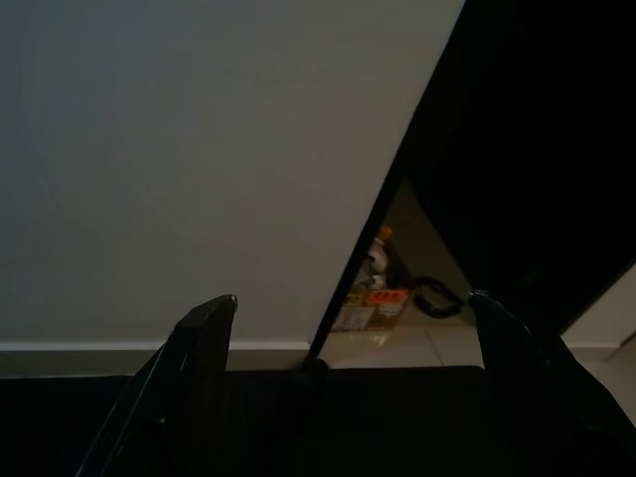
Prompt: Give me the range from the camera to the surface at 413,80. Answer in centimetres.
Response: 59.2

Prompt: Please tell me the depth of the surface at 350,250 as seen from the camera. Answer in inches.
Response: 31.7

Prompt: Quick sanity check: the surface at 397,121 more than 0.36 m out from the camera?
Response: Yep

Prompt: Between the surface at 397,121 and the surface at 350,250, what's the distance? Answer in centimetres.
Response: 27.8

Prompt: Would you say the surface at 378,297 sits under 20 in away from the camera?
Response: Nope

